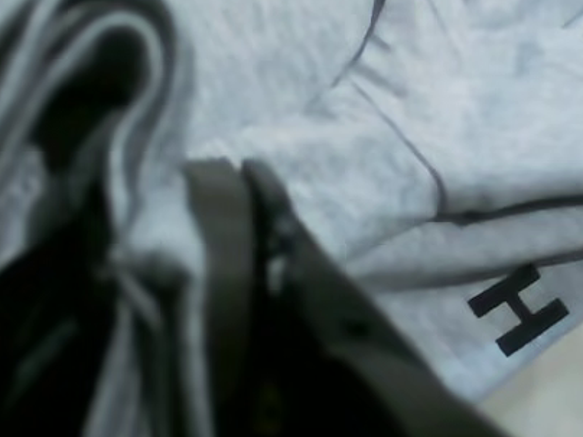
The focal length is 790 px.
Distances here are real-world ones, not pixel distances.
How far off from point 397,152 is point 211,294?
11.9 centimetres

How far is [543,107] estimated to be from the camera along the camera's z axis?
248mm

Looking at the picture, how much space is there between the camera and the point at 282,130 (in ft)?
0.621

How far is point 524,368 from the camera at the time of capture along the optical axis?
0.855 ft

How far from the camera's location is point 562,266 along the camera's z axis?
26.8 cm

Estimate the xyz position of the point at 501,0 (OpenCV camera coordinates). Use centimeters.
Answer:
(6.4, -6.8, 25.7)

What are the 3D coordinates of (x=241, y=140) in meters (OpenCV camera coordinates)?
(-0.012, -0.018, 0.184)

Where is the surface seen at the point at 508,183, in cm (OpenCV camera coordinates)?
(5.7, -0.9, 22.3)

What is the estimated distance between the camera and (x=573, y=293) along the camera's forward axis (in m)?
0.270

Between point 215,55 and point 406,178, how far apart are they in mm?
57

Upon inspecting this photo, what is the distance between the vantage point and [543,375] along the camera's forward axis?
26.6 centimetres

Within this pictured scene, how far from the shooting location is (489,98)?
236 millimetres

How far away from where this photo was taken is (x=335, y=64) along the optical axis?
0.668ft

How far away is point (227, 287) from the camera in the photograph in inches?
3.69

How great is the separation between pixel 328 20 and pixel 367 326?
13.5cm
